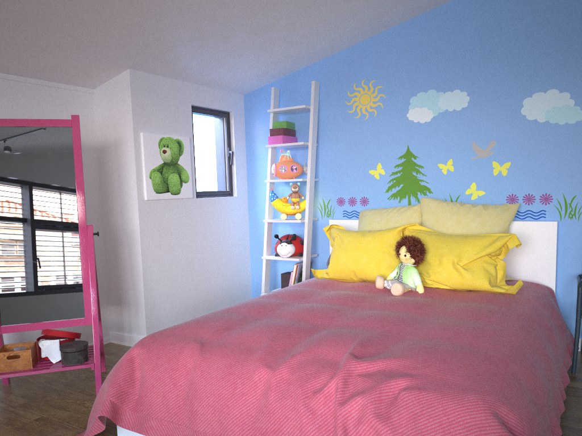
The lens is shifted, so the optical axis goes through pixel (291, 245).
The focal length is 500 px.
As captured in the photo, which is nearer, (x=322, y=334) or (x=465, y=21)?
(x=322, y=334)

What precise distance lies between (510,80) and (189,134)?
2.20 meters

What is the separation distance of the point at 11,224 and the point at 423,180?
2.57 meters

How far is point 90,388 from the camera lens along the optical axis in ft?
9.06

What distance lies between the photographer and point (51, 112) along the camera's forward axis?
3.16m

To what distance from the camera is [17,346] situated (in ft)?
8.88

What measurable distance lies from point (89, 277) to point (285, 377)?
4.86 feet

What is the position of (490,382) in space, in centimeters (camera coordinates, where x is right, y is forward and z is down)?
(63, 160, 44)

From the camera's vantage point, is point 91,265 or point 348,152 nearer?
point 91,265

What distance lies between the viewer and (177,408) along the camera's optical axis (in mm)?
1917

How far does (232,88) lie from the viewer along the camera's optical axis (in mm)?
4007

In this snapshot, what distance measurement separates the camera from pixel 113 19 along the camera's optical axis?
257cm

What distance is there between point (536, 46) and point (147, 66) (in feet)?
7.94

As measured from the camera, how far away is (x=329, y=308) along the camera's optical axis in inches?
95.7

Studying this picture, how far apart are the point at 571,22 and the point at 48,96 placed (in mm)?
3184

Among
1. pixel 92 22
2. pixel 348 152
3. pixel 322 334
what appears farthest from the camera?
pixel 348 152

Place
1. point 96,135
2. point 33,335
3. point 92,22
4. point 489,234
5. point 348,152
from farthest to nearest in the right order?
1. point 348,152
2. point 96,135
3. point 33,335
4. point 489,234
5. point 92,22

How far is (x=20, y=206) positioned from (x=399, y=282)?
2.08 meters

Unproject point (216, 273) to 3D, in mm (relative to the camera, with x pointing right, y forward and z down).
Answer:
(-590, 4006, 221)

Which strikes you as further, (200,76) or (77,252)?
(200,76)

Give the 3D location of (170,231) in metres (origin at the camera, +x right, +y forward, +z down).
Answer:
(-0.85, 3.56, -0.10)

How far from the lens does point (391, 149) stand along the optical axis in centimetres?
361

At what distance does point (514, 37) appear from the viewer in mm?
3118
